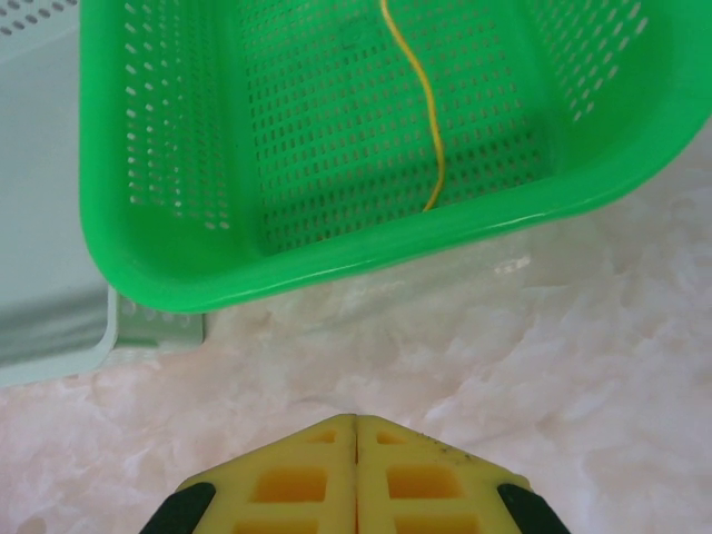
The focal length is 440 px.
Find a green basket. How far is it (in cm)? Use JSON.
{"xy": [335, 267], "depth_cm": 15.9}
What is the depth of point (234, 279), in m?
0.169
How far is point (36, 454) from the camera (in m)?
0.299
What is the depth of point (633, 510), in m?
0.194
